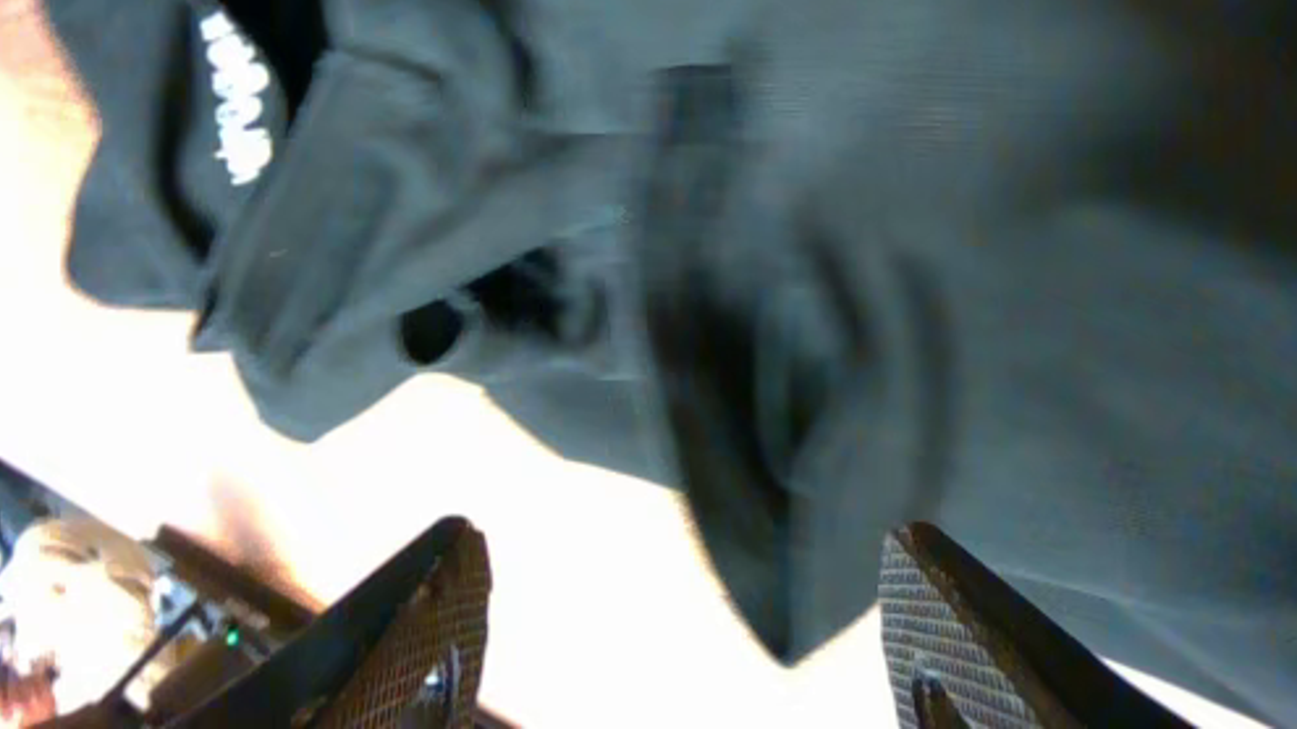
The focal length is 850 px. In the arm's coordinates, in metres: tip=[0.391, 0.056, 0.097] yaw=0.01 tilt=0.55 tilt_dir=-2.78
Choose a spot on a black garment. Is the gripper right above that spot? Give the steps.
Black garment: pixel (1041, 213)
Spot straight below the gripper: (868, 283)
Gap right in the image ≈ 0.022 m
Gap up in the image ≈ 0.019 m
Image right, in the arm's axes = (cos(yaw), sin(yaw)) = (cos(0.01), sin(0.01)) = (1.000, 0.010)
Image up, in the arm's axes = (-sin(yaw), cos(yaw)) = (-0.010, 1.000)
Move = gap right × image right + gap up × image up = 0.022 × (1.000, 0.010) + 0.019 × (-0.010, 1.000) = (0.022, 0.019) m
New position = tip + move = (0.391, 0.056) + (0.022, 0.019) = (0.413, 0.075) m
Distance to move = √(0.022² + 0.019²) = 0.029 m
Lined up (within 0.02 m)? 0.029 ≥ 0.02, so no
